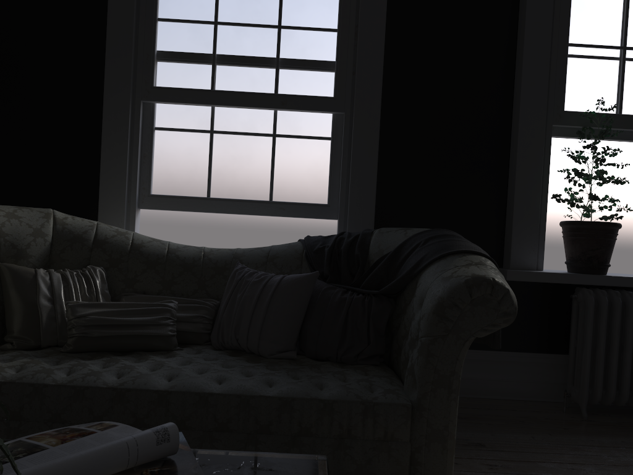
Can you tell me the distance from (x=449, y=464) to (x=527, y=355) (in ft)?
6.35

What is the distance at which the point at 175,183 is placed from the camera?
3.76 m

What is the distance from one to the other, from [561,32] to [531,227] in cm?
133

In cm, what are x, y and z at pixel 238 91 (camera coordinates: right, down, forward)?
(-52, -105, 367)

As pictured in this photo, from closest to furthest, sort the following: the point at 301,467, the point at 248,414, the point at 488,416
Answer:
the point at 301,467
the point at 248,414
the point at 488,416

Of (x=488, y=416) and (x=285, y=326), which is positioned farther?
(x=488, y=416)

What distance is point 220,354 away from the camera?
8.88 feet

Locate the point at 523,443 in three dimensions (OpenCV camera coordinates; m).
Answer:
(1.13, 1.06, 2.98)

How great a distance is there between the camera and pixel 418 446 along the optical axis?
7.13 feet

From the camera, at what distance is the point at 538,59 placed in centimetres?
366

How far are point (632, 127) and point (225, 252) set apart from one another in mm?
2844

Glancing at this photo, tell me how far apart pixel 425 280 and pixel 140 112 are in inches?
90.8

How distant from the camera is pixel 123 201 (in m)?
3.65

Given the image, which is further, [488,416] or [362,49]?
[362,49]

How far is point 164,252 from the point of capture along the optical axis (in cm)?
318

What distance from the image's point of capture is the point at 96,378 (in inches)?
87.3

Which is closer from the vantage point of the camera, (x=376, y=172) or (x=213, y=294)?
(x=213, y=294)

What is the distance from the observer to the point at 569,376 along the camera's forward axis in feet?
12.0

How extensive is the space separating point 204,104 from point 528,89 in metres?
2.17

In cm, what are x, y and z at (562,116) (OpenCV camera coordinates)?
(166, -89, 370)

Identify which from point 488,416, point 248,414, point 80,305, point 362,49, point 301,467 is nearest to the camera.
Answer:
point 301,467

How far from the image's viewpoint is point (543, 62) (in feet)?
12.0

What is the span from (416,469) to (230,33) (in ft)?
9.62
